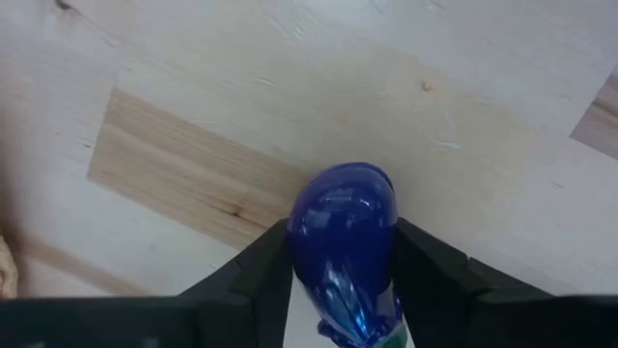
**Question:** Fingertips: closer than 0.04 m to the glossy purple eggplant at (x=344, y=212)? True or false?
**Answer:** true

